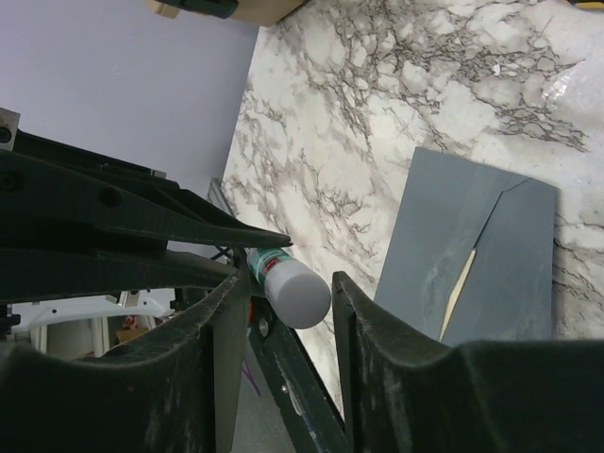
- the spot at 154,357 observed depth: 67mm.
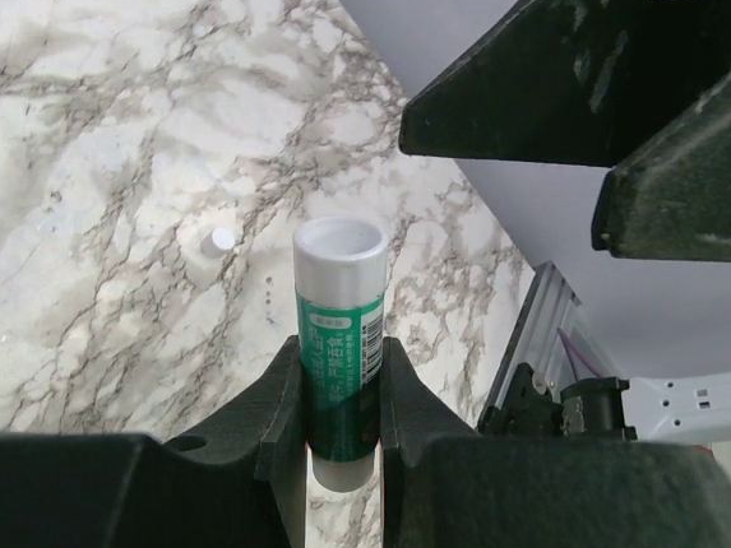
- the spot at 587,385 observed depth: 494mm.
